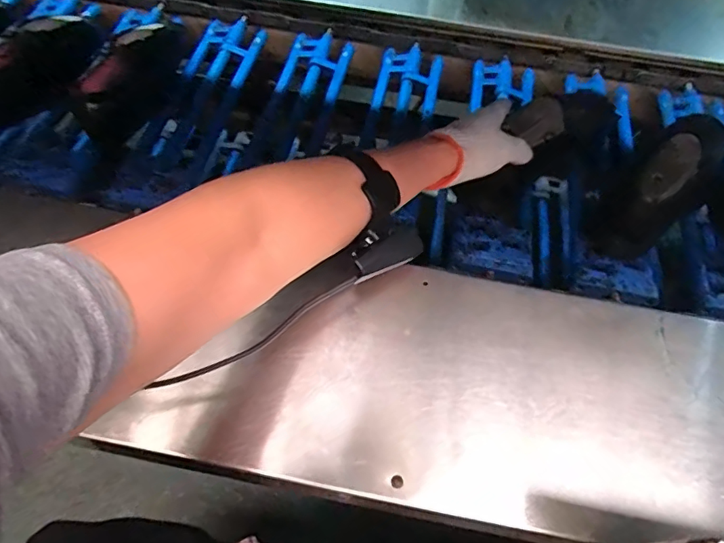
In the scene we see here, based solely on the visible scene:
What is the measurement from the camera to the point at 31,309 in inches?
8.06

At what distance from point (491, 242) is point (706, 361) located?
9.52 inches

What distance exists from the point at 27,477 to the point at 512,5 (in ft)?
4.154

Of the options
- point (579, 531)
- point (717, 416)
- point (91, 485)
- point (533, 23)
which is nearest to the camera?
point (579, 531)

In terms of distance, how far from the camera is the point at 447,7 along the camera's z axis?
82.0cm

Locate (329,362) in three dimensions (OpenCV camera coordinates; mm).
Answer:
(-30, 86, 487)

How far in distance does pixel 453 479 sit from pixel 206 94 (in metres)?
0.603

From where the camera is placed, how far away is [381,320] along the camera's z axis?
511mm

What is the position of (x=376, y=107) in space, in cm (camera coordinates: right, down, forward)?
(2.2, -23.8, 72.4)

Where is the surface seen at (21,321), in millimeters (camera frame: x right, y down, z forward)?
(-133, 19, 200)

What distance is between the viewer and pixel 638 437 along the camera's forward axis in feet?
1.496

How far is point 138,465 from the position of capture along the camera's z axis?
3.657ft

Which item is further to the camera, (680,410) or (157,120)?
(157,120)

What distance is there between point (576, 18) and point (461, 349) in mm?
613

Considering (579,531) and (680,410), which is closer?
(579,531)

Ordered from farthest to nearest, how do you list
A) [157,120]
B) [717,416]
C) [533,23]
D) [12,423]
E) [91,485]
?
[91,485]
[533,23]
[157,120]
[717,416]
[12,423]

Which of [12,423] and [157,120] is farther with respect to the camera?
[157,120]

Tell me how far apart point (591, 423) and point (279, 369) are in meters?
0.289

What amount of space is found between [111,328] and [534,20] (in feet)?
2.567

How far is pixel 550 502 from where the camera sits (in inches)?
17.02

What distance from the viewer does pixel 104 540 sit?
2.082 feet

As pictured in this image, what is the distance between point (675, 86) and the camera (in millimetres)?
763

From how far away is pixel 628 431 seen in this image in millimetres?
458
